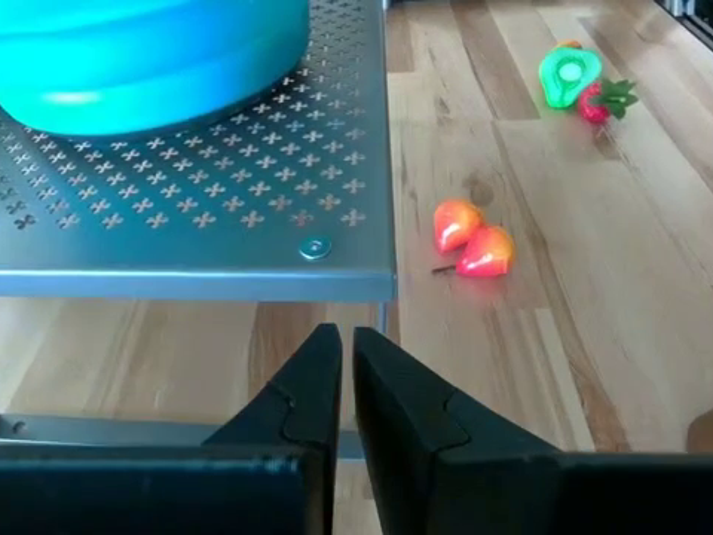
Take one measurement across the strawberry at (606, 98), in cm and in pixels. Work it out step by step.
Actual span ≈ 3.2 cm
Edges: (600, 80), (612, 115)
Span in pixels = √((612 − 600)² + (115 − 80)²) = 37 px
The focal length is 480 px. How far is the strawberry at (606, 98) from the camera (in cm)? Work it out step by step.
Distance = focal length × actual span / span in pixels = 480 × 3.2 / 37 = 41.5 cm
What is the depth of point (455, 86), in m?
0.472
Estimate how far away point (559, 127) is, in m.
0.409
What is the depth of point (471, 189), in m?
0.363
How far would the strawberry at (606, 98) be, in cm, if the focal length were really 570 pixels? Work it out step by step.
Distance = focal length × actual span / span in pixels = 570 × 3.2 / 37 = 49.3 cm
